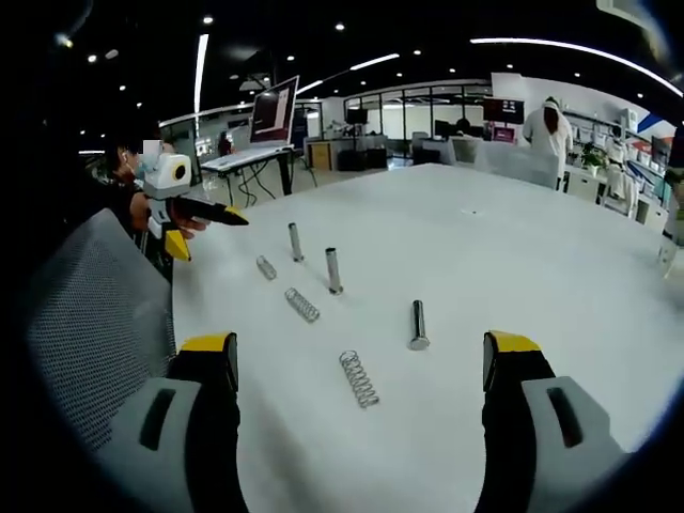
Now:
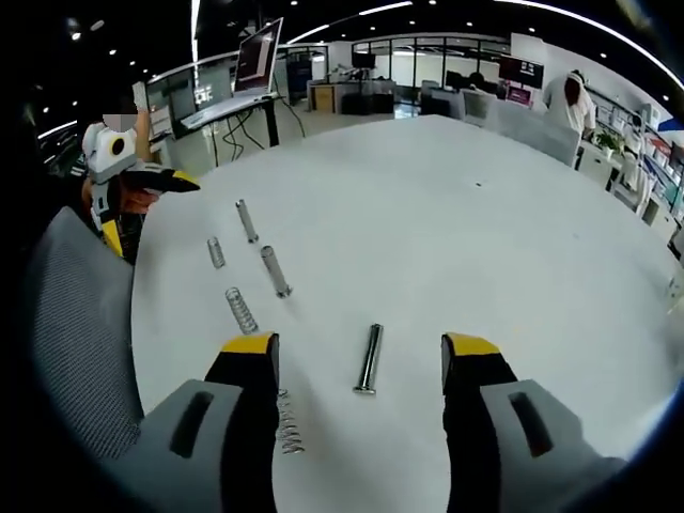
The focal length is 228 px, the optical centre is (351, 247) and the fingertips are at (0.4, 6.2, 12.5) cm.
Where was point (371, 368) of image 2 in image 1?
[420, 327]
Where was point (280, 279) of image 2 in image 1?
[336, 278]
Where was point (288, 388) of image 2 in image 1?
[355, 352]
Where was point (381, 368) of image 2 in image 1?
[427, 327]
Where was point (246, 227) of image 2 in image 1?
[294, 247]
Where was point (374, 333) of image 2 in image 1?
[416, 306]
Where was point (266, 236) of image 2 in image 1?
[310, 256]
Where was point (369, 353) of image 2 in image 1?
[416, 318]
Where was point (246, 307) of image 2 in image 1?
[306, 301]
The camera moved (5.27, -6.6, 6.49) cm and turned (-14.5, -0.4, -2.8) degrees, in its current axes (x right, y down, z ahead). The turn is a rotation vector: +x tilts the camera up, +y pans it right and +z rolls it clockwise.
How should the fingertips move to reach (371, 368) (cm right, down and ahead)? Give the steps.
Same point in image 1: (420, 327)
Lens distortion: small
With the camera's turn undone = (420, 327) rotated by (14.5, 0.4, 2.8) degrees = (415, 269)
Parallax in y = 269 - 368 = -99 px
Pixels from centre = 269 - 247 = 22 px
Depth = (focal length * move down - pixels from centre * move ahead) / parallax = (228 * (-6.6) - 22 * 6.49) / (-99) = (-1504.8 - 142.78) / (-99) = -1647.58 / (-99) = 16.6 cm
Right of the camera ≈ 1.6 cm
Down from the camera ≈ 9.8 cm
Offset = (right, down, depth) - fingertips = (1.6, 9.8, 16.6) - (0.4, 6.2, 12.5) = (1.2, 3.6, 4.1) cm
Between the fingers? no
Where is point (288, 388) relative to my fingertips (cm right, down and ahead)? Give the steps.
Same point in image 1: (355, 352)
Lens distortion: too large to triangulate
Estimated depth ≈ 14.7 cm
Right of the camera ≈ -4.9 cm
Down from the camera ≈ 10.9 cm
Offset = (right, down, depth) - fingertips = (-4.9, 10.9, 14.7) - (0.4, 6.2, 12.5) = (-5.3, 4.7, 2.2) cm
Between the fingers? no
